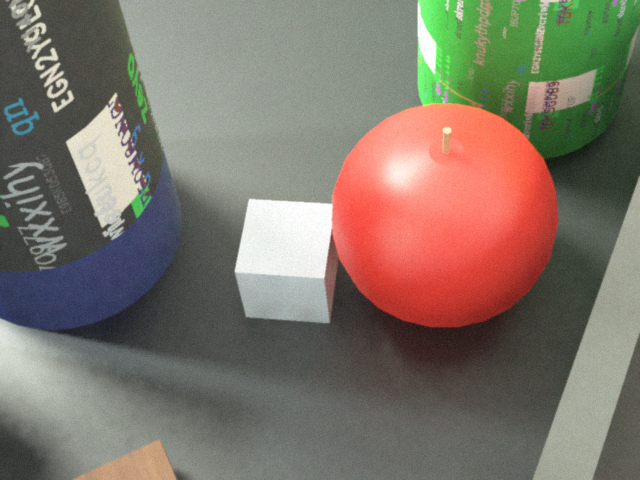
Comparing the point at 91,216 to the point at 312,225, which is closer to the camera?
the point at 91,216

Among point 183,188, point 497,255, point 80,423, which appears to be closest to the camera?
point 497,255

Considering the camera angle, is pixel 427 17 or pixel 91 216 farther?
pixel 427 17

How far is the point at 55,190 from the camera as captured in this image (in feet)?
1.087

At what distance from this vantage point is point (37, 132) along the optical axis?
310 mm

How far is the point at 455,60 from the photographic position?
38.7 cm

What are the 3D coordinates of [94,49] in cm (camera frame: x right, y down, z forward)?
(-6.6, -5.5, 31.0)

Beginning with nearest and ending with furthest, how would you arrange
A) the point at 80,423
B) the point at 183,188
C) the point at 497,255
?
the point at 497,255
the point at 80,423
the point at 183,188

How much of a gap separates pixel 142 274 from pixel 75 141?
0.267 ft

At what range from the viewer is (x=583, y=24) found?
0.357 metres

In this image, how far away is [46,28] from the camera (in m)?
0.288

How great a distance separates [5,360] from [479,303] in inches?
6.82

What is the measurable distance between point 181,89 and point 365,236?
150mm

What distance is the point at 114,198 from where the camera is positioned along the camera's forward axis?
353 millimetres

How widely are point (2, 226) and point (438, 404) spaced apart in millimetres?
156

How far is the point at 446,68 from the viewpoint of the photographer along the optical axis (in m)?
0.394

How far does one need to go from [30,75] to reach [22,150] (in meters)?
0.028

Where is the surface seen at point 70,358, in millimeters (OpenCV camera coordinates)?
(-90, 43, 387)

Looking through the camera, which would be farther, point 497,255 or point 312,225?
point 312,225

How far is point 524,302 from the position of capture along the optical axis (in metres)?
0.386

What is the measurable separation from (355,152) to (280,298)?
60 millimetres

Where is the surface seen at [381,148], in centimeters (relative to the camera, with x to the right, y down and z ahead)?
(2.0, -3.0, 34.6)

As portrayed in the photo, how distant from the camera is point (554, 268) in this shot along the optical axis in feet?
1.291
